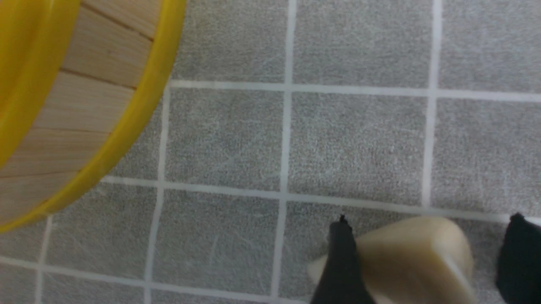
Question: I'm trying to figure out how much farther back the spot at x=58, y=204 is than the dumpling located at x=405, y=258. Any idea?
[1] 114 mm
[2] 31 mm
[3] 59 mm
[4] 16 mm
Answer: 2

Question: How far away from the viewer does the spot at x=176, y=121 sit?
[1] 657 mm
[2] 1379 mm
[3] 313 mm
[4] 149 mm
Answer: 4

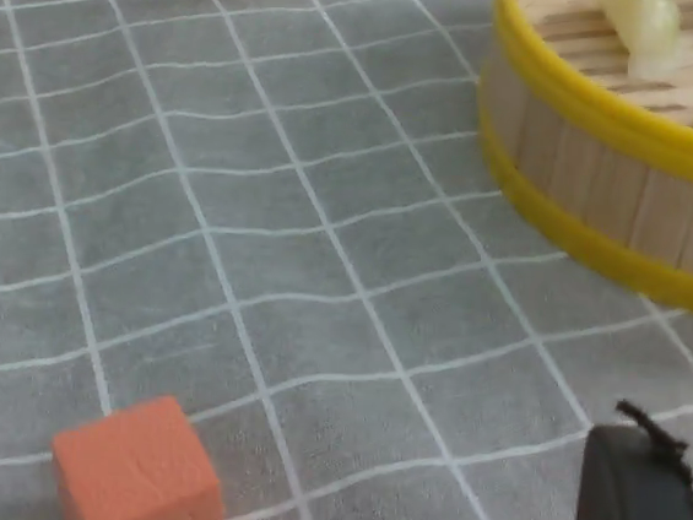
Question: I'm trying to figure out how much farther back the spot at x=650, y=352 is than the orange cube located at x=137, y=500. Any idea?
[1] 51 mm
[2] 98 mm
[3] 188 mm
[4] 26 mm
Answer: 2

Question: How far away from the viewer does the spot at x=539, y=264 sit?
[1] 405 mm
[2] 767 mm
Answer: 1

